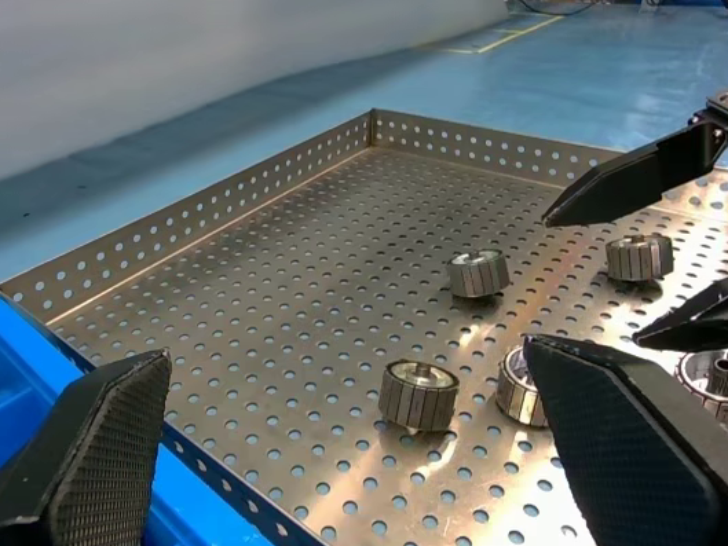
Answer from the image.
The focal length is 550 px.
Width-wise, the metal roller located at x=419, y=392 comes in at 4 centimeters.
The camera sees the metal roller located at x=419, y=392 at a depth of 26 centimeters.
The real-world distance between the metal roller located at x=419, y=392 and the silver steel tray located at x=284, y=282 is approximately 15 centimeters.
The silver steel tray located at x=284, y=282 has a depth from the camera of 38 centimeters.
